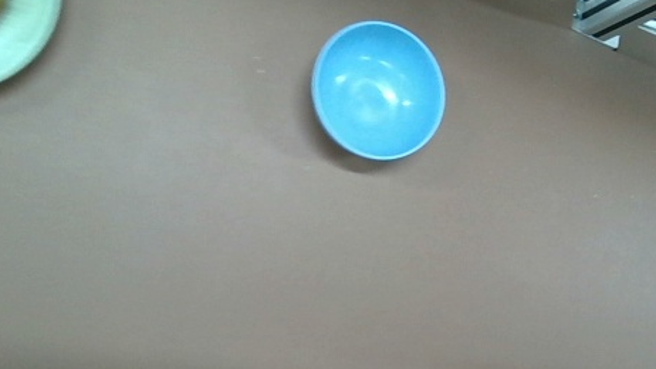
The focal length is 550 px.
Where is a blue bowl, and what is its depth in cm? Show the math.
Pixel: (378, 92)
Opposite edges: (379, 21), (379, 159)
Apparent span = 159 - 21 = 138 px
Physical span: about 13.7 cm
Depth = focal length * physical span / apparent span = 550 * 13.7 / 138 = 54.6 cm
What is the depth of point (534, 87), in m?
0.654
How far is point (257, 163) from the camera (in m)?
0.551
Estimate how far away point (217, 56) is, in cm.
53.8
